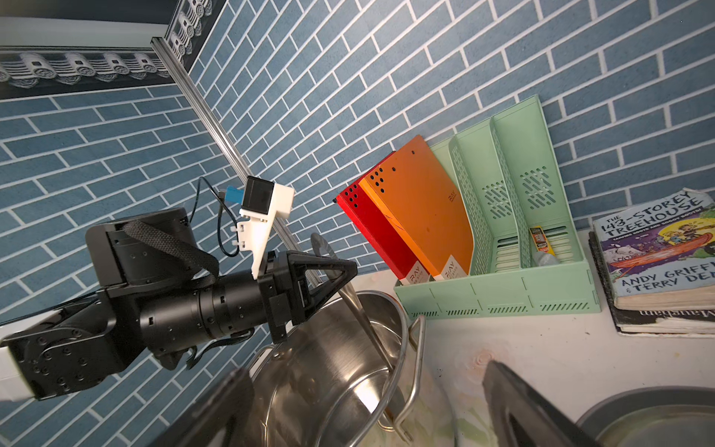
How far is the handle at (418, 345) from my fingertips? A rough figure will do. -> 19 cm.
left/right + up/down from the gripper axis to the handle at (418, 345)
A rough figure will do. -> Right 6 cm, then down 13 cm.
